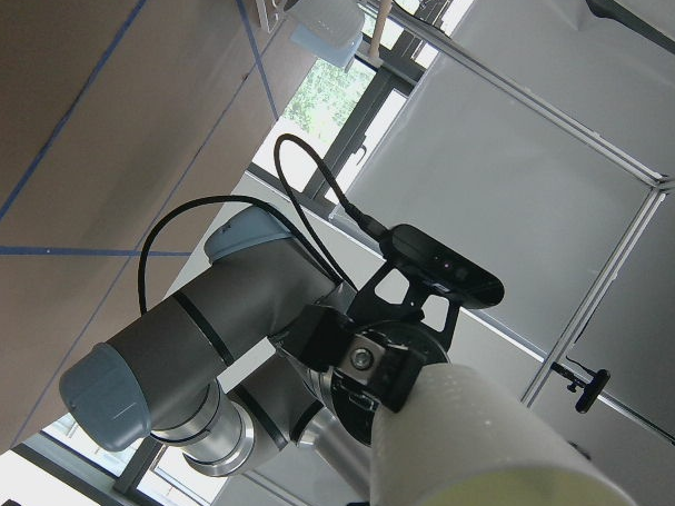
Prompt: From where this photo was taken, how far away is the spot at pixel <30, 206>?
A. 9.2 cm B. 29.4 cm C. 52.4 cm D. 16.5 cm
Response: C

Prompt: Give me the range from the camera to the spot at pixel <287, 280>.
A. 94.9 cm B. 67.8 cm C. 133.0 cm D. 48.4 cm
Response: D

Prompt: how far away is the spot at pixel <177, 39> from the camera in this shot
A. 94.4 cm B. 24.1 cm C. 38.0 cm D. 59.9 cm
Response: D

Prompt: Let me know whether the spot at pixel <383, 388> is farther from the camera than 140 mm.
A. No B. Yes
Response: B

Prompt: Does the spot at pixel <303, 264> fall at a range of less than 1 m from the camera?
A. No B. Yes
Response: B

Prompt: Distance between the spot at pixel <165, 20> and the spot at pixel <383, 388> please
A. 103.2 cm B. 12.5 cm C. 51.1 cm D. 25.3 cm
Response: C

